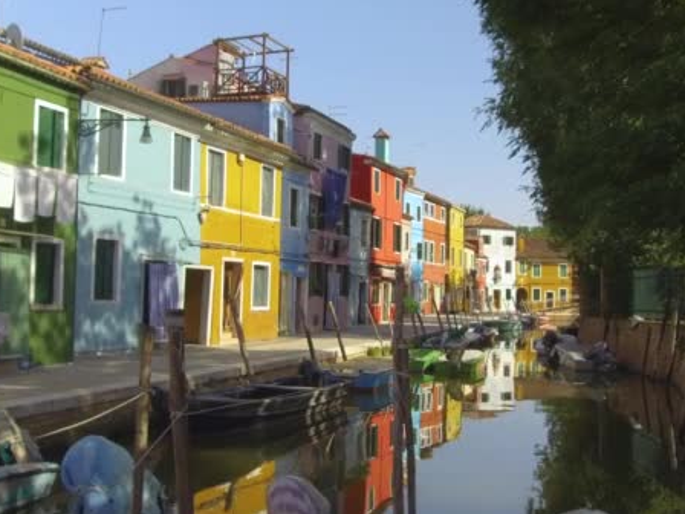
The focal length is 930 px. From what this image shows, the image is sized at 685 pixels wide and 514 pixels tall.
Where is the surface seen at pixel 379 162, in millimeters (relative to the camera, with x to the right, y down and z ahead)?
(1763, -4435, 43954)

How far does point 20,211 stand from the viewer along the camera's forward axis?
1705cm

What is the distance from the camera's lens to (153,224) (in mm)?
22283

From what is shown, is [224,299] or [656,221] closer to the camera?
[656,221]

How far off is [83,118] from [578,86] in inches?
440

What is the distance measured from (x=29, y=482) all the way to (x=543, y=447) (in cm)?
910

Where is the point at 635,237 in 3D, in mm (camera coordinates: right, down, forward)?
(3600, -235, 11533)

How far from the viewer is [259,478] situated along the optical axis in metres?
12.5

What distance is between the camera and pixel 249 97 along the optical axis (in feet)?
99.3

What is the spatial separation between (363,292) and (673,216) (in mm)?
32986

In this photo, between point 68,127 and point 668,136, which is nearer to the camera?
point 668,136

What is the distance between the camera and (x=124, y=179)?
69.0 ft

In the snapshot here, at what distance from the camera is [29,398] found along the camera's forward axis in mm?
12933

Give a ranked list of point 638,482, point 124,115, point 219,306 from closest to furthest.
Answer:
point 638,482 < point 124,115 < point 219,306

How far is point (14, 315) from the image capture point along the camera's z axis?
16767mm

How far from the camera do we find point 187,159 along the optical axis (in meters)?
23.7

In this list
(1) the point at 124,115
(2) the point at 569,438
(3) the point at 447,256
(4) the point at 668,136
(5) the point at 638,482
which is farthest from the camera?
(3) the point at 447,256

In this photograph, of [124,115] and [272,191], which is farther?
[272,191]

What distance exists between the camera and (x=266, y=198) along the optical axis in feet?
94.9

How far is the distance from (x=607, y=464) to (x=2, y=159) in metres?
11.6

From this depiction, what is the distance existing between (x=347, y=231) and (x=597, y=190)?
2927cm

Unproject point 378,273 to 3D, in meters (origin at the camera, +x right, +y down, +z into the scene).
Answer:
(1.67, 0.75, 43.36)

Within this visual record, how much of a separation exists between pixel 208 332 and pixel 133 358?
4.79 metres
